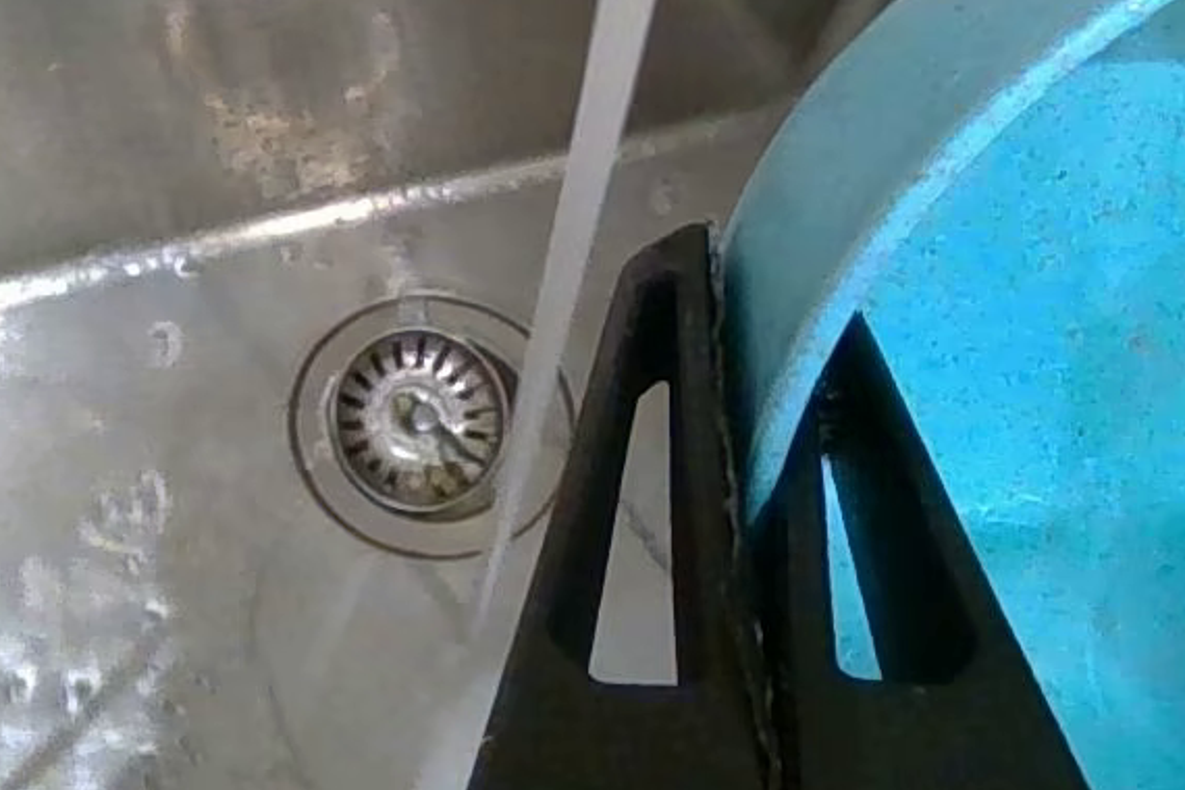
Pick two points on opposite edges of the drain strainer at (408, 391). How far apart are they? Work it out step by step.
Physical size ≈ 11.0 cm
Endpoints: (375, 543), (430, 296)
Apparent size = √((430 − 375)² + (543 − 296)²) = 253 px
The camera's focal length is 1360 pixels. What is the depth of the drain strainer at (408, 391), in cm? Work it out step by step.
Distance from the camera = focal length × physical size ÷ apparent size = 1360 × 11.0 ÷ 253 = 59.1 cm
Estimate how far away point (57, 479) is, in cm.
52.3
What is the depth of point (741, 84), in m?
0.617
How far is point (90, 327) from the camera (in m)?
0.547
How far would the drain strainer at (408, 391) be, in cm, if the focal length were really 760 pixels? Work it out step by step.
Distance from the camera = focal length × physical size ÷ apparent size = 760 × 11.0 ÷ 253 = 33.0 cm
